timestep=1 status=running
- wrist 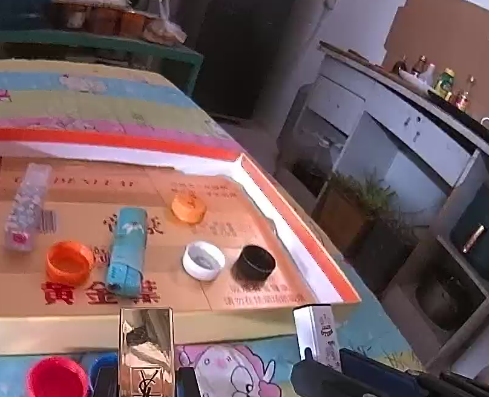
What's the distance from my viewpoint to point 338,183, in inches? 61.9
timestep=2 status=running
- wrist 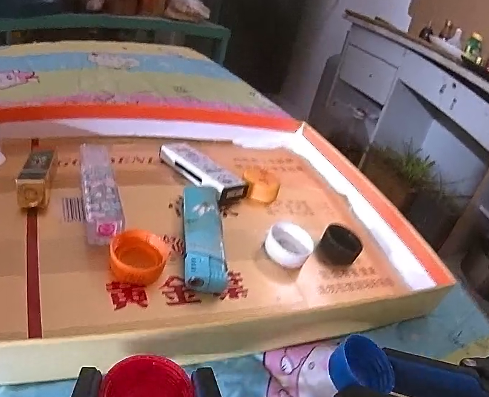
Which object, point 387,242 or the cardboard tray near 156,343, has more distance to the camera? point 387,242
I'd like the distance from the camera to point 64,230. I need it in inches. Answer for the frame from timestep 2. 7.7
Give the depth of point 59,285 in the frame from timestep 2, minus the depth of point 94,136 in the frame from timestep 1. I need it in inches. -7.0
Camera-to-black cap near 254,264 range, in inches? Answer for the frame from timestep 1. 11.9
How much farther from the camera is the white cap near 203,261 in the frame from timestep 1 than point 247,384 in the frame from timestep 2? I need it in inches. 4.9
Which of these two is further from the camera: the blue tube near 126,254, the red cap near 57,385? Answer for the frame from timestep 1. blue tube
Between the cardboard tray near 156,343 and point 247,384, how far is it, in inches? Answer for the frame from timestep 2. 2.1
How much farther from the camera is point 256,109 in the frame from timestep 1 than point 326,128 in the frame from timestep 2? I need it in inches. 36.5
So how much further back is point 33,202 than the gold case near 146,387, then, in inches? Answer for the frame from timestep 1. 5.2
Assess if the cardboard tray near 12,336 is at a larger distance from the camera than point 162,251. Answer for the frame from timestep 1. no
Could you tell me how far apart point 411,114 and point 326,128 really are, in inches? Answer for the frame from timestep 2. 17.7
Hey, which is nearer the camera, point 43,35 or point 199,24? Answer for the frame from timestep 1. point 43,35
